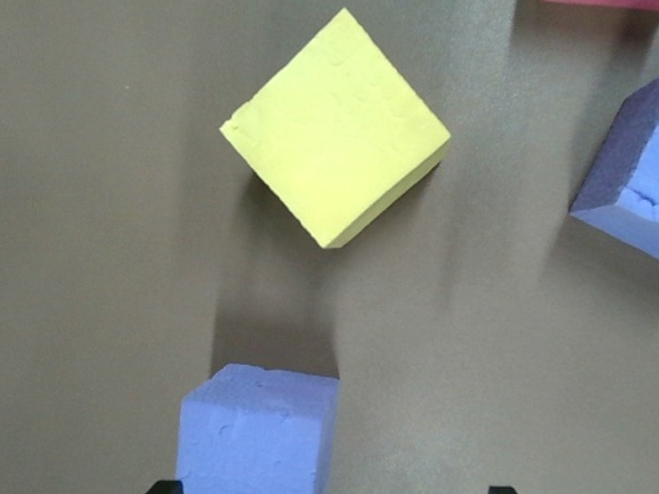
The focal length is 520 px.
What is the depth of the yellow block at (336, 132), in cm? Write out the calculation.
True span: about 6.2 cm
Endpoints: (272, 189), (402, 76)
Apparent span = sqrt((402 - 272)^2 + (189 - 76)^2) = 172 px
Depth = focal length * true span / apparent span = 520 * 6.2 / 172 = 18.7 cm
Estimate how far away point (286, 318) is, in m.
0.26
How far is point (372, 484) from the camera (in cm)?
26.9
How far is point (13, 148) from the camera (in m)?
0.26
